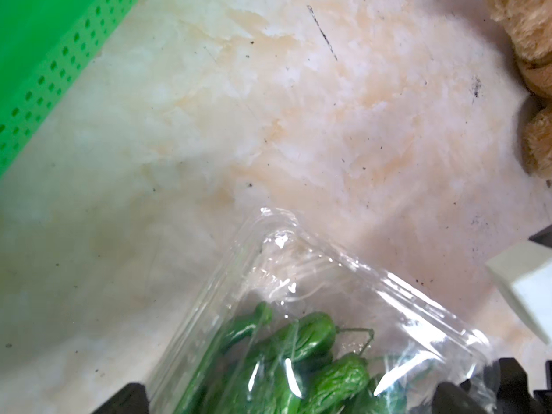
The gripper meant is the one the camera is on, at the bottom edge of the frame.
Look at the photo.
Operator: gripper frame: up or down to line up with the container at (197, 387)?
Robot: down
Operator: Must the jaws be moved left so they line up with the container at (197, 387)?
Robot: yes
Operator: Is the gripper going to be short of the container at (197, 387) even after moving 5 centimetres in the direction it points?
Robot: no
